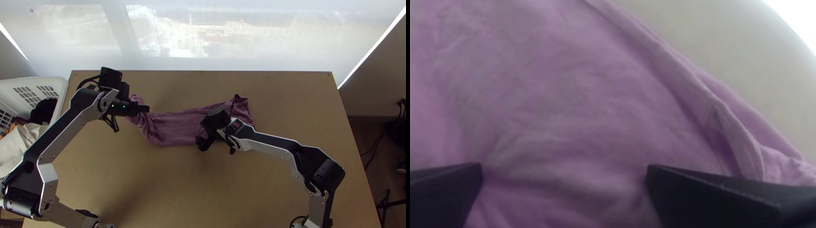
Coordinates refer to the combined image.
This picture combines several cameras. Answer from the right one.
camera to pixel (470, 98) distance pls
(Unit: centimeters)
~10.2 cm
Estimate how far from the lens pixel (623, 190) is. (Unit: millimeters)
~102 mm
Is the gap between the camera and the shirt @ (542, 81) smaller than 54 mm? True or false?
false
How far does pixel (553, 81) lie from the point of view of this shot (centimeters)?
~11.7 cm
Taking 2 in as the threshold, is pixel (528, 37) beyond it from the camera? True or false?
true
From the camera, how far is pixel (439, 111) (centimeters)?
~9.6 cm
